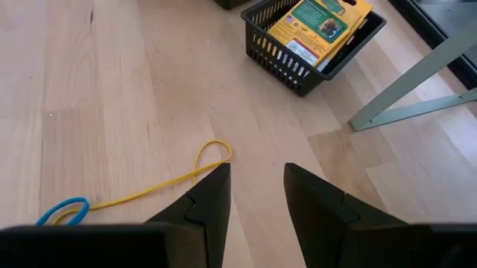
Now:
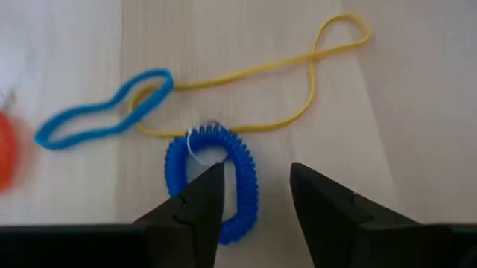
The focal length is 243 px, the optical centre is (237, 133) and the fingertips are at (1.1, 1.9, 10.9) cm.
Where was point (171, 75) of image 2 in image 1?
[87, 201]
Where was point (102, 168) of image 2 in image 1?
out of view
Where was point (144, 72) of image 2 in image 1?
[63, 201]
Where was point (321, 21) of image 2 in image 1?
[200, 145]
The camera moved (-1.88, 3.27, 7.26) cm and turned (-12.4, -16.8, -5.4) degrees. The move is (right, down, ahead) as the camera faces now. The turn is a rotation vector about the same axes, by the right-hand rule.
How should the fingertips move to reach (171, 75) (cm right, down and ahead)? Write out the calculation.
In image 1: (87, 201)
Lens distortion: small
Without the rotation = (87, 201) rotated by (12.4, 16.8, 5.4) degrees = (173, 133)
Disparity in y = 133 − 75 = 58 px
Pixels from centre = 133 − 133 = 0 px
Depth = (focal length × move down − pixels from centre × move ahead) ÷ disparity = (243 × 3.27 − 0 × 7.26) ÷ 58 = (794.61 − 0) ÷ 58 = 794.61 ÷ 58 = 13.7 cm
Right of the camera = (x − centre x) × depth ÷ focal length = (171 − 237) × 13.7 ÷ 243 = -3.7 cm
Down from the camera = (y − centre y) × depth ÷ focal length = (75 − 133) × 13.7 ÷ 243 = -3.3 cm
From the fingertips = (right, down, depth) − fingertips = (-3.7, -3.3, 13.7) − (1.1, 1.9, 10.9) = (-4.8, -5.2, 2.8) cm
If I closed now, would that point be between the fingertips? no
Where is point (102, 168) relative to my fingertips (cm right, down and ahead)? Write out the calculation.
In image 1: out of view, so can't triangulate
Depth by eye ≈ 12.9 cm
Right of the camera = (x − centre x) × depth ÷ focal length = (102 − 237) × 12.9 ÷ 243 = -7.2 cm
Down from the camera = (y − centre y) × depth ÷ focal length = (168 − 133) × 12.9 ÷ 243 = 1.9 cm
From the fingertips = (right, down, depth) − fingertips = (-7.2, 1.9, 12.9) − (1.1, 1.9, 10.9) = (-8.3, 0.0, 2.0) cm
If I closed now, would that point be between the fingertips? no
